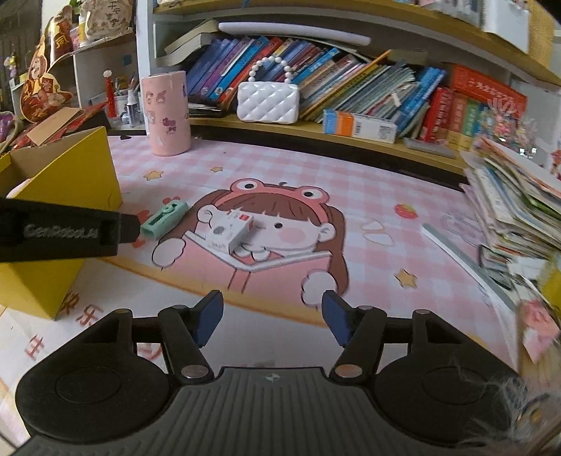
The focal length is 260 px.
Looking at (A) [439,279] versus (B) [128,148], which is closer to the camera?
(A) [439,279]

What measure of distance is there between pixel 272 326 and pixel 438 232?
10.39 inches

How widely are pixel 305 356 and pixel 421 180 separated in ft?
1.382

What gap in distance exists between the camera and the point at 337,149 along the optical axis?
50.8 centimetres

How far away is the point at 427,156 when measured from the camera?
448 millimetres

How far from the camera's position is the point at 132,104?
63.8 cm

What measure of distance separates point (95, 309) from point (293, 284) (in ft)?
0.647

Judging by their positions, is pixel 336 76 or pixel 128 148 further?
pixel 128 148

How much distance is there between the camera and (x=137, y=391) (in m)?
0.045

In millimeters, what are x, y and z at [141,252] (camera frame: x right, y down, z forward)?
(-147, 21, 270)

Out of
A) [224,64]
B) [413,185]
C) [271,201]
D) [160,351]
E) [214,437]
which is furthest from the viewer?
[224,64]

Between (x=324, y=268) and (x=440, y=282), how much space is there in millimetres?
138

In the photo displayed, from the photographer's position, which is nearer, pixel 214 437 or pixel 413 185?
pixel 214 437

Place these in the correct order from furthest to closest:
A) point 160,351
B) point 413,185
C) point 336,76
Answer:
point 336,76 → point 413,185 → point 160,351

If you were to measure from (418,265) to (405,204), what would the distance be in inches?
5.36

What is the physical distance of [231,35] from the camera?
486mm

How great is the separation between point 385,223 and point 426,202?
0.123 metres

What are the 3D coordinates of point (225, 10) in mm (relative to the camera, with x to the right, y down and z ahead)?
(-110, -533, 450)

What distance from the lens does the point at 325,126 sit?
479mm

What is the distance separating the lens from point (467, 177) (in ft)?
1.321

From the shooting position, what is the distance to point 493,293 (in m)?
0.223

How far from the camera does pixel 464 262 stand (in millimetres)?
262

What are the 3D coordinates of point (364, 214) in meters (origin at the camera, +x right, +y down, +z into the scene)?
(0.127, -0.026, 0.344)
